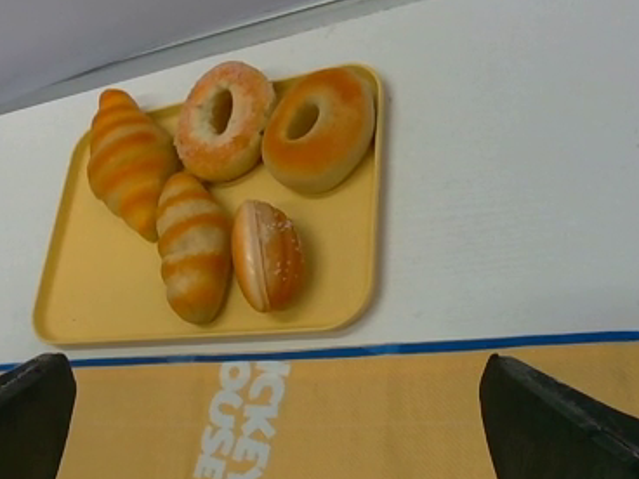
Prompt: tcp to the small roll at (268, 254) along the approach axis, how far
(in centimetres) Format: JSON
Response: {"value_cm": 22.6}

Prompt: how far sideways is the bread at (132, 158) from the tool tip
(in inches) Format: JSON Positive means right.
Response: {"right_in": -4.6}

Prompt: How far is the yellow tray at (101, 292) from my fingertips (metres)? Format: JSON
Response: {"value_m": 0.447}

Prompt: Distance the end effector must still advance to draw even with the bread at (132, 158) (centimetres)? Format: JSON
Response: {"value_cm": 35.4}

